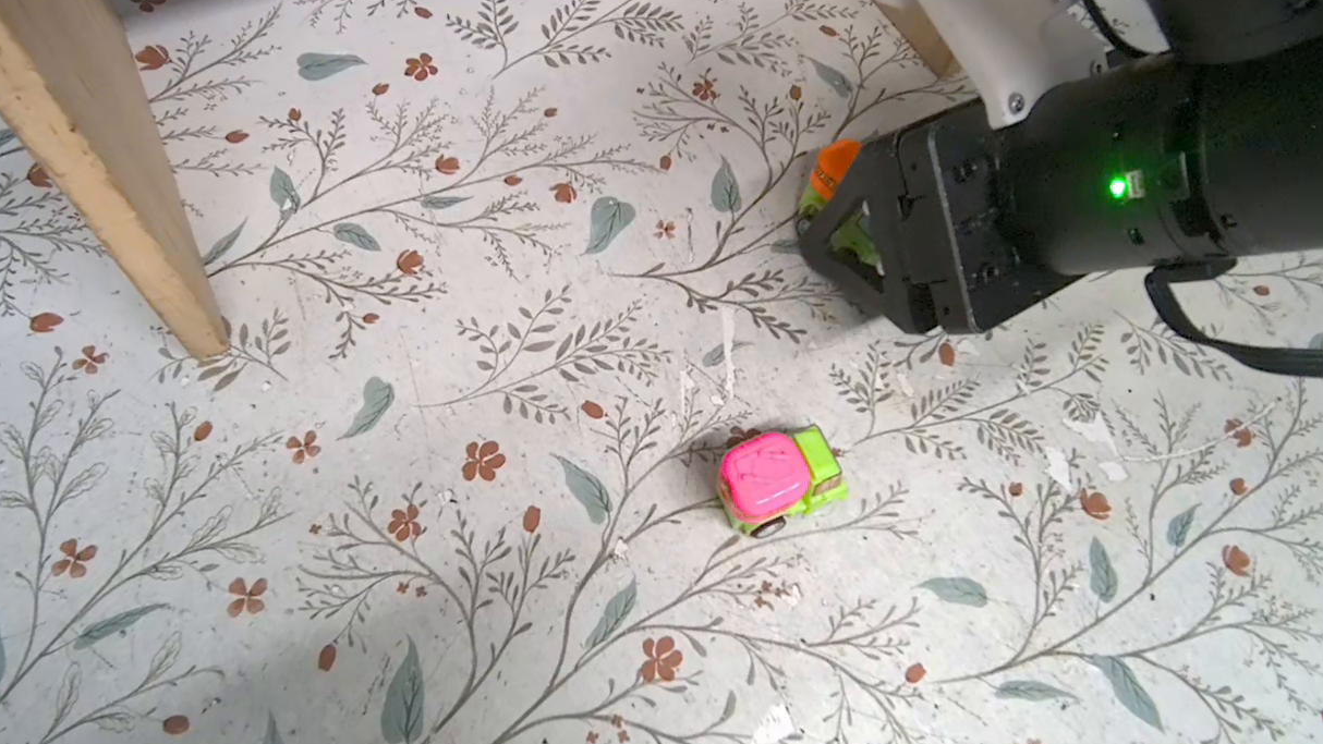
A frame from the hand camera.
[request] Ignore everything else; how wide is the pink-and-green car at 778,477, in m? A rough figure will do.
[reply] About 0.03 metres.
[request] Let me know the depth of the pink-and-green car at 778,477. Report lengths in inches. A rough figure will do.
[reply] About 10 inches.
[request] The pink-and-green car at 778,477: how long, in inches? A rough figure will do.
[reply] About 2 inches.
